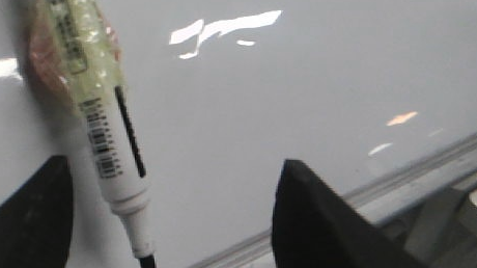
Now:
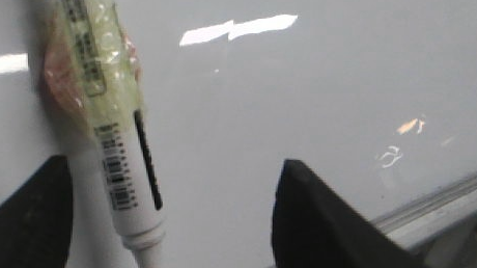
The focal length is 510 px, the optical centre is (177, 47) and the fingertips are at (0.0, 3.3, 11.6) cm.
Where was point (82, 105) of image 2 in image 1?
[66, 83]
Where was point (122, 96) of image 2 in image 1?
[103, 72]
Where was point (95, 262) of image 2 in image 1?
[86, 230]
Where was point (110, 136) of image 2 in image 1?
[94, 110]
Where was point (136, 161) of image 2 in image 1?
[119, 132]
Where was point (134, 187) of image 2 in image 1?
[118, 156]
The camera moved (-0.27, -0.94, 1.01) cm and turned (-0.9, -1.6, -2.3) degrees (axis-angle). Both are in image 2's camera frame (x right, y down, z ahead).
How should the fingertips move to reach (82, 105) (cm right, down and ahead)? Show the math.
Same point in image 1: (66, 83)
Lens distortion: small
Corrected for the turn = (66, 83) rotated by (0.9, 1.6, 2.3) degrees = (80, 71)
Shift in y = 71 - 105 = -34 px
Pixels from centre = 71 - 47 = 24 px
Depth = (focal length × move down - pixels from centre × move ahead) / shift = (510 × (-0.94) - 24 × 1.01) / (-34) = (-479.4 - 24.24) / (-34) = -503.64 / (-34) = 14.8 cm
Right of the camera = (x - centre x) × depth / focal length = (82 - 177) × 14.8 / 510 = -2.8 cm
Down from the camera = (y - centre y) × depth / focal length = (105 - 47) × 14.8 / 510 = 1.7 cm
From the fingertips = (right, down, depth) - fingertips = (-2.8, 1.7, 14.8) - (0.0, 3.3, 11.6) = (-2.8, -1.6, 3.2) cm
Between the fingers? no
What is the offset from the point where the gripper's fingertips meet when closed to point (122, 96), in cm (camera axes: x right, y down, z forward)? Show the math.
Same point in image 1: (103, 72)
Lens distortion: small
Corrected for the turn = (103, 72) rotated by (0.9, 1.6, 2.3) degrees = (117, 61)
Shift in y = 61 - 96 = -35 px
Pixels from centre = 61 - 47 = 14 px
Depth = (focal length × move down - pixels from centre × move ahead) / shift = (510 × (-0.94) - 14 × 1.01) / (-35) = (-479.4 - 14.14) / (-35) = -493.54 / (-35) = 14.1 cm
Right of the camera = (x - centre x) × depth / focal length = (122 - 177) × 14.1 / 510 = -1.5 cm
Down from the camera = (y - centre y) × depth / focal length = (96 - 47) × 14.1 / 510 = 1.4 cm
From the fingertips = (right, down, depth) - fingertips = (-1.5, 1.4, 14.1) - (0.0, 3.3, 11.6) = (-1.5, -1.9, 2.5) cm
Between the fingers? no
